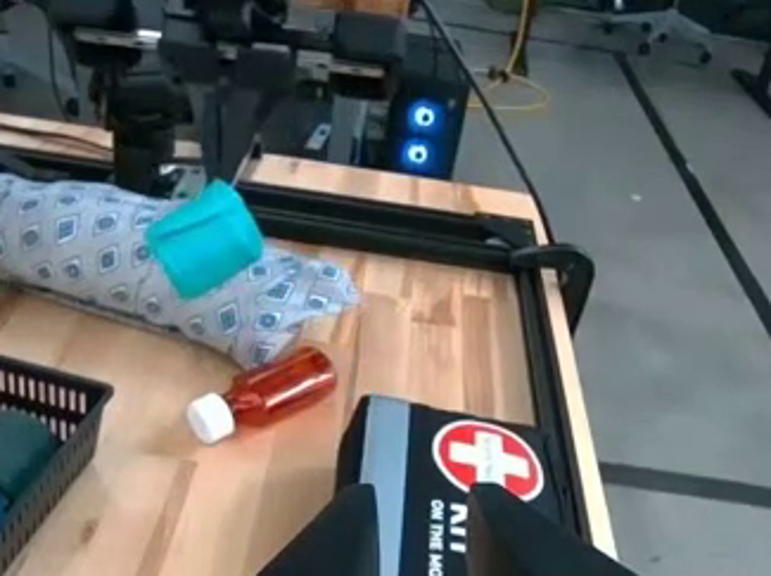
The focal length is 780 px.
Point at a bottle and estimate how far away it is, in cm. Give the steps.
Location: (278, 387)
Edge pixels: (190, 425), (330, 366)
Apparent size = sqrt((330 - 190)^2 + (425 - 366)^2) = 152 px
Physical size ≈ 10.6 cm
Distance = focal length * physical size / apparent size = 780 * 10.6 / 152 = 54.4 cm
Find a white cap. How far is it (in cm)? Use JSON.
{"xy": [209, 413], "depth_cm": 49.8}
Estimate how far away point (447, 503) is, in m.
0.41
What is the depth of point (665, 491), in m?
1.79
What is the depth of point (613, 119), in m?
3.68
